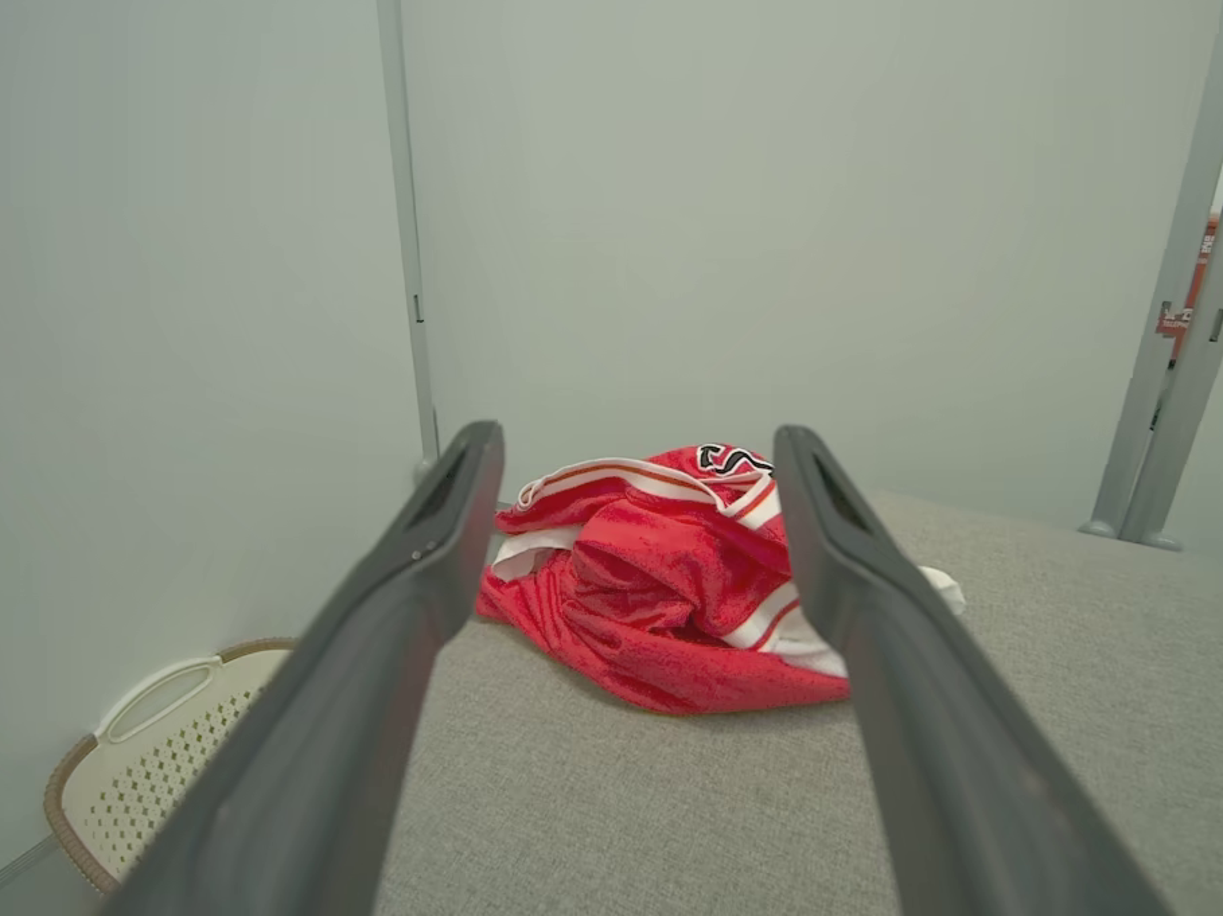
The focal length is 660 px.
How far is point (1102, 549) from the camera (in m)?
0.475
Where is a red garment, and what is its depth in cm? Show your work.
Position in the image: (637, 577)
Opposite edges: (636, 461), (671, 712)
Size in the image = √((671 - 636)² + (712 - 461)²) = 253 px
Actual size ≈ 12.9 cm
Distance = focal length × actual size / size in the image = 660 × 12.9 / 253 = 33.7 cm
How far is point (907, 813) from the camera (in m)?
0.062
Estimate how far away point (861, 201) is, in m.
0.765
